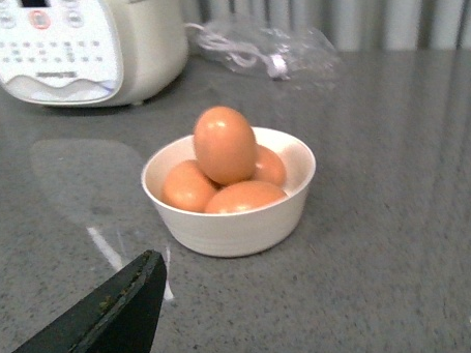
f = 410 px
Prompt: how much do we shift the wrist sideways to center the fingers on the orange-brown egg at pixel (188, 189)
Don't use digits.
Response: left eight centimetres

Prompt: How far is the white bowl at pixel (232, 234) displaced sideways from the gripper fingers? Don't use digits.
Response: left four centimetres

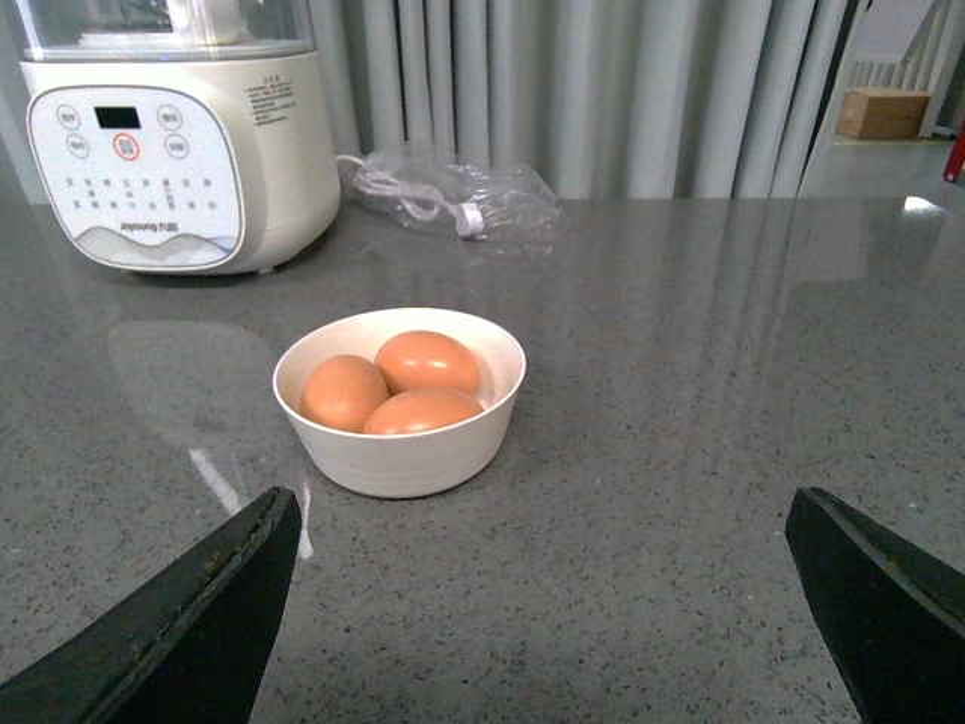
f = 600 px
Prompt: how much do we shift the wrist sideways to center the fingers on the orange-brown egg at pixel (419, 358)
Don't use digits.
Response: left four centimetres

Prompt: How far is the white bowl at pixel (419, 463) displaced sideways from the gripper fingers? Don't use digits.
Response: left three centimetres

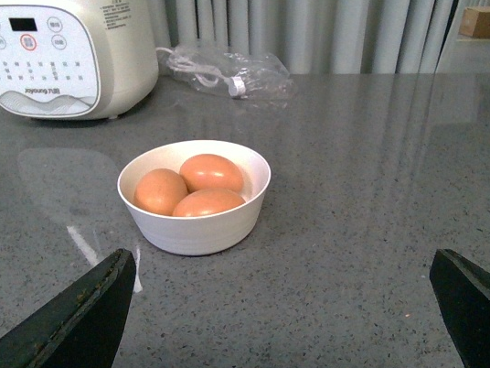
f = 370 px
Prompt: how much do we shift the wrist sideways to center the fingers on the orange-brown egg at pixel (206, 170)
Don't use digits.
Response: left four centimetres

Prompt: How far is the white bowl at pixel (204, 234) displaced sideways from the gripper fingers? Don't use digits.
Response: left four centimetres

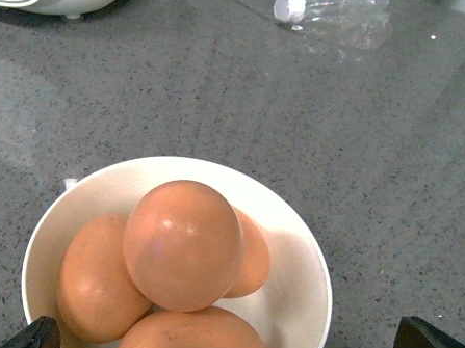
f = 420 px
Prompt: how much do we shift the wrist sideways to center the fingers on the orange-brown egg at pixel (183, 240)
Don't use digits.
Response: left one centimetre

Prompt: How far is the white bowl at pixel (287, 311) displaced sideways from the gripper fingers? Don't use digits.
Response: right four centimetres

